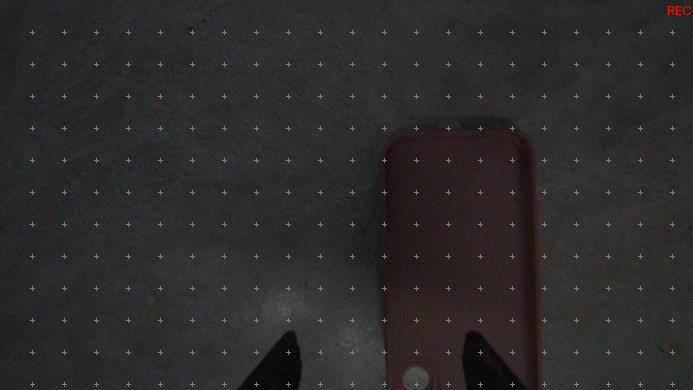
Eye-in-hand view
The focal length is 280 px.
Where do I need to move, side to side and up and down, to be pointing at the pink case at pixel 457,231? 4.1 cm right and 0.5 cm up
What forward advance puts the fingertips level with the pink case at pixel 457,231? 5.4 cm
